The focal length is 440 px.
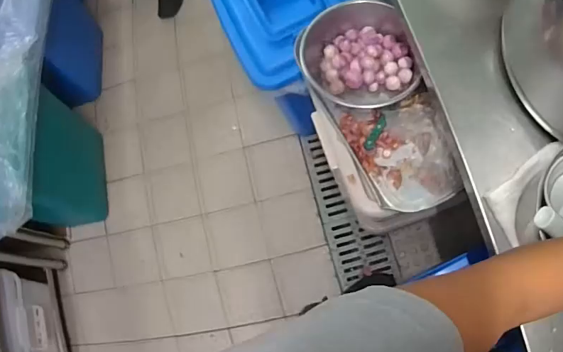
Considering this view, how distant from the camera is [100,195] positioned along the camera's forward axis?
1.672m

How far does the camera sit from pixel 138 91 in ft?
5.816

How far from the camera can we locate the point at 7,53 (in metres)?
1.155

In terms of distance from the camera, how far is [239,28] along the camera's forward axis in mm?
1035

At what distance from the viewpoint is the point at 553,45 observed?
50.9 cm

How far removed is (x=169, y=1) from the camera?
1781mm

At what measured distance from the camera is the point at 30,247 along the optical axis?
147.8 cm

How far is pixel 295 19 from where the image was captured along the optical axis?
98.2 cm

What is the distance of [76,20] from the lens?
1659mm
